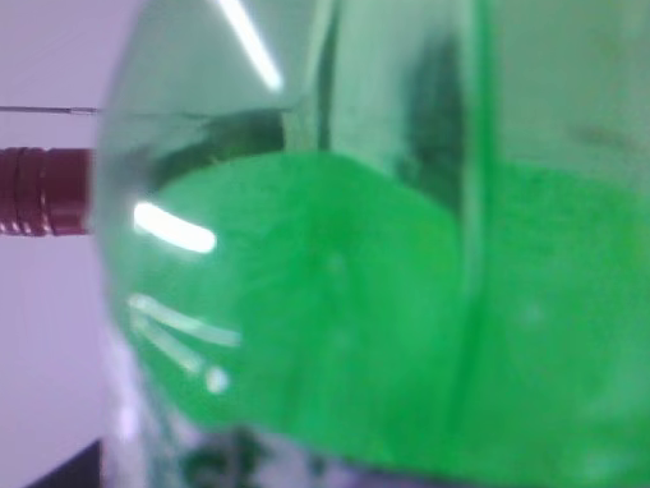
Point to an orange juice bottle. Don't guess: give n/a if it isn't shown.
n/a

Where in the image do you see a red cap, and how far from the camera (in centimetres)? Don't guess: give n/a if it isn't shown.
(22, 192), 20.5cm

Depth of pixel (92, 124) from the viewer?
around 41.1cm

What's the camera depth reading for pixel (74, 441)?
around 48.2cm

